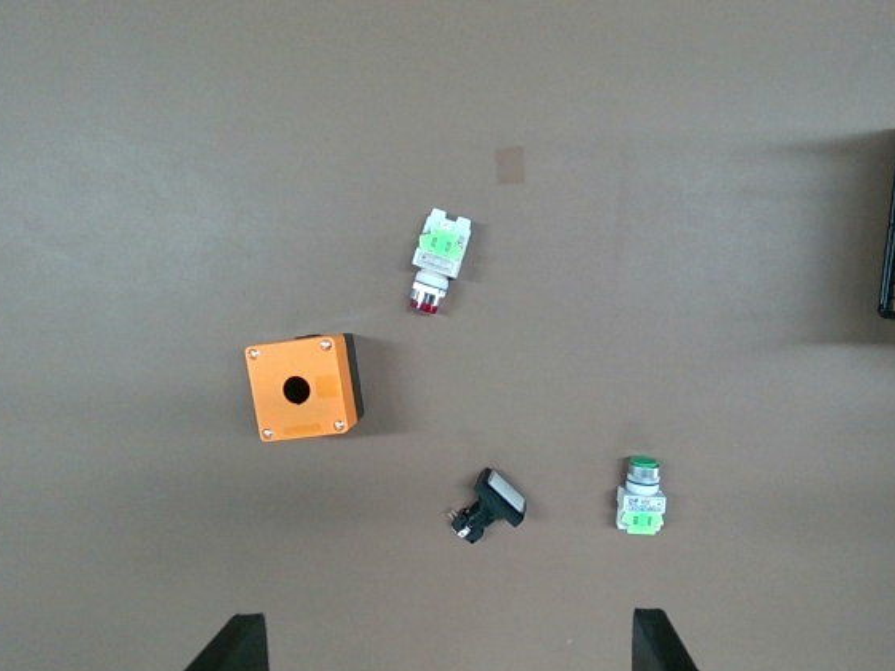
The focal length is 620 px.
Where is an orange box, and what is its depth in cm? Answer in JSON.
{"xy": [305, 383], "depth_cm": 49.7}
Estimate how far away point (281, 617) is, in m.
0.583
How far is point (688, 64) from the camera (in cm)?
50.3
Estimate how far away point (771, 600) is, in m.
0.574
